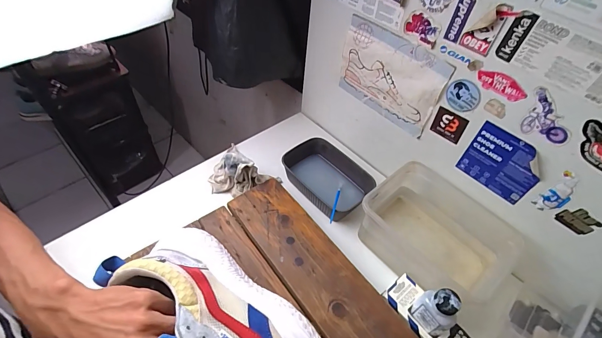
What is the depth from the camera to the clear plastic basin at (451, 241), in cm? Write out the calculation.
Edges: (367, 193), (498, 286)
Real size across the line of sight ≈ 25.8 cm
Size in pixels = √((498 - 367)² + (286 - 193)²) = 161 px
Focal length ≈ 310 px
Depth = focal length × real size / size in pixels = 310 × 25.8 / 161 = 49.7 cm
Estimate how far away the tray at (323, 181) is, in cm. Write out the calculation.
Edges: (293, 147), (359, 205)
Real size across the line of sight ≈ 16.8 cm
Size in pixels = √((359 - 293)² + (205 - 147)²) = 88 px
Depth = focal length × real size / size in pixels = 310 × 16.8 / 88 = 59.2 cm
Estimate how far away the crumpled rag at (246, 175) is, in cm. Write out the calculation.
Edges: (231, 144), (281, 181)
Real size across the line of sight ≈ 11.6 cm
Size in pixels = √((281 - 231)² + (181 - 144)²) = 62 px
Depth = focal length × real size / size in pixels = 310 × 11.6 / 62 = 58.0 cm
